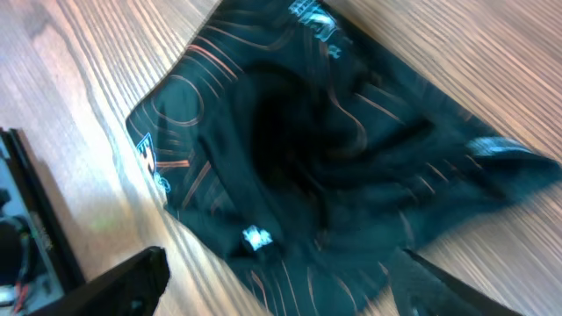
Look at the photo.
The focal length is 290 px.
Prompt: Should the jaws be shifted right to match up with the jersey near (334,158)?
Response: Yes

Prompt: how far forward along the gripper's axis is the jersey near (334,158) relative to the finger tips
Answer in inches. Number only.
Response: 4.3

